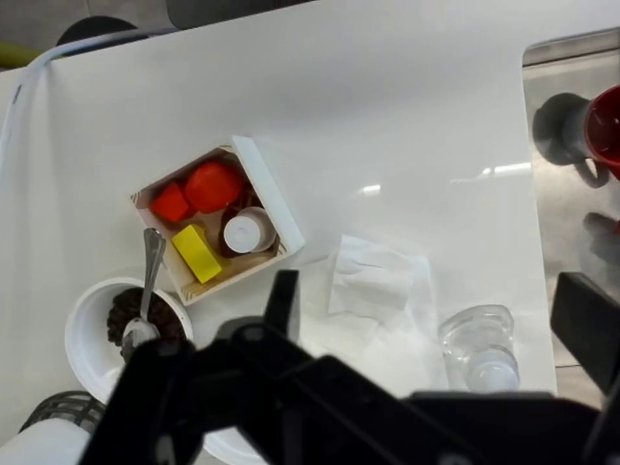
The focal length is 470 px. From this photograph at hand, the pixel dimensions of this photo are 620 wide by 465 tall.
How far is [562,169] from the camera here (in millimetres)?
611

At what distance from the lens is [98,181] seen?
22.51 inches

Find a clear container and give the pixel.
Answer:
(480,335)

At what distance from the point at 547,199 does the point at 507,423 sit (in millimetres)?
608

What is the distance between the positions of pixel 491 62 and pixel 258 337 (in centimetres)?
44.5

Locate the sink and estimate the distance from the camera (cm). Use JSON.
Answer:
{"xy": [569, 237], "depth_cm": 62.1}

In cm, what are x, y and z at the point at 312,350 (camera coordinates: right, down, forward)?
(0.3, 13.3, 53.2)

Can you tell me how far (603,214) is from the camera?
2.004ft

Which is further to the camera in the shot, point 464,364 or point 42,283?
point 42,283

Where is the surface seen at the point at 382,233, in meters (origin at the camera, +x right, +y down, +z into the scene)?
(0.079, 0.001, 0.511)

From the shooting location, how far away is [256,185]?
18.38 inches

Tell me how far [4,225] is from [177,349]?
0.610 m

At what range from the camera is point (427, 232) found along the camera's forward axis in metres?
0.501

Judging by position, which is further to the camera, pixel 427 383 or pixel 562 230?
pixel 562 230

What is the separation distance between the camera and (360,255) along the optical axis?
1.549 ft

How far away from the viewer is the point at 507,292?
0.493 m

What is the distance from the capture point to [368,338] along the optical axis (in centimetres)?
52.0

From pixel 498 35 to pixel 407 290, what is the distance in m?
0.268

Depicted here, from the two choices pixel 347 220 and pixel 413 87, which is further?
pixel 347 220
